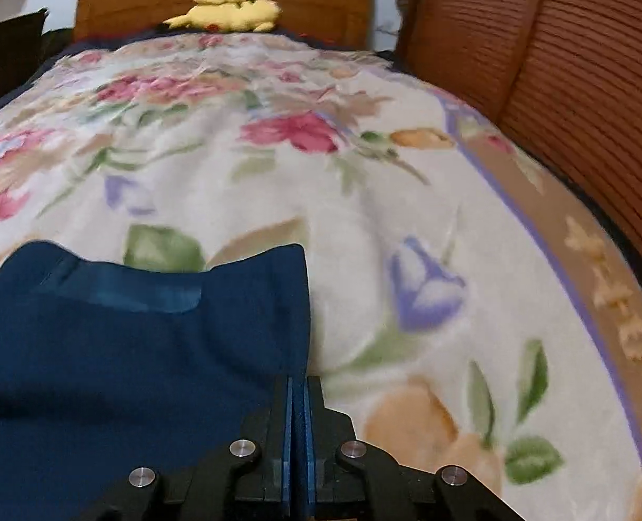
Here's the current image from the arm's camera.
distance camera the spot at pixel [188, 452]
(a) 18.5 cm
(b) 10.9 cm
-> b
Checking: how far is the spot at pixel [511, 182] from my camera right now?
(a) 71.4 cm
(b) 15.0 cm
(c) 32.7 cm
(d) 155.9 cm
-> c
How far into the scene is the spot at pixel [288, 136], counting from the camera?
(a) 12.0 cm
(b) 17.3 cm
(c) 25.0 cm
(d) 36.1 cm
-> d
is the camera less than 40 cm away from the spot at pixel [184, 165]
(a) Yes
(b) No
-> a
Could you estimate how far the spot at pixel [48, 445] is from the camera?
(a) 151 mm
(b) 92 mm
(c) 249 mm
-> b
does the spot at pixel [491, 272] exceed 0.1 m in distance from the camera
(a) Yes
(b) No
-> a
